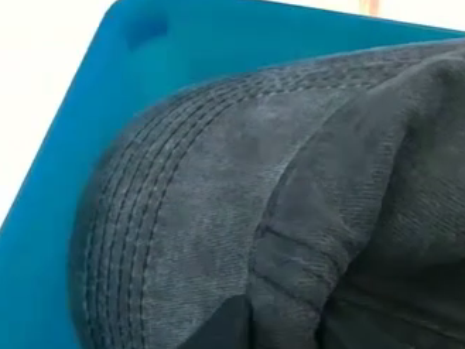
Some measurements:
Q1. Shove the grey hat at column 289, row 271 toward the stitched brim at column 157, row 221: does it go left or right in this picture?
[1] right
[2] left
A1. 2

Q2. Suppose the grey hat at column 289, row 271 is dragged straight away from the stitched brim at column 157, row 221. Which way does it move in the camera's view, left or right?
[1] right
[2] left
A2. 1

